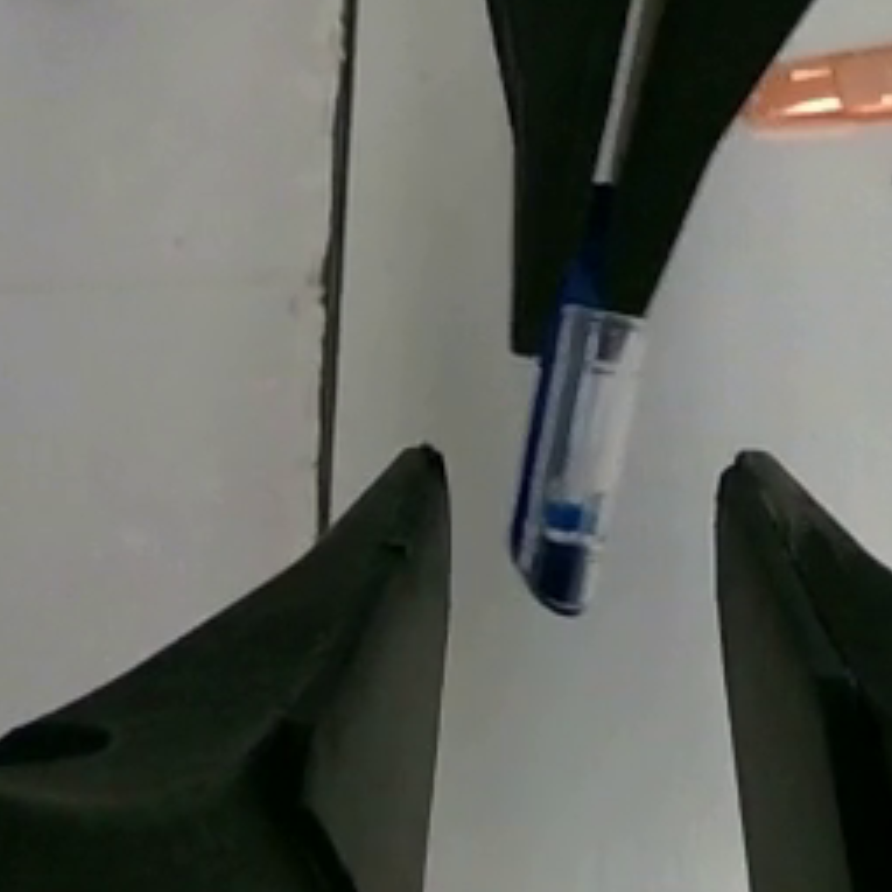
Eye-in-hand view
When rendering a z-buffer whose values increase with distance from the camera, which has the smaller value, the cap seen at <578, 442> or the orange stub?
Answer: the cap
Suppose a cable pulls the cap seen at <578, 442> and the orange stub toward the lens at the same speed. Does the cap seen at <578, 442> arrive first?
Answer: yes
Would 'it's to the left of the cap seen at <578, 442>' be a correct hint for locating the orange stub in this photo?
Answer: no
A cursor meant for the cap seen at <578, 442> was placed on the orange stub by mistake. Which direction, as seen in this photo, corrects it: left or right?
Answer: left
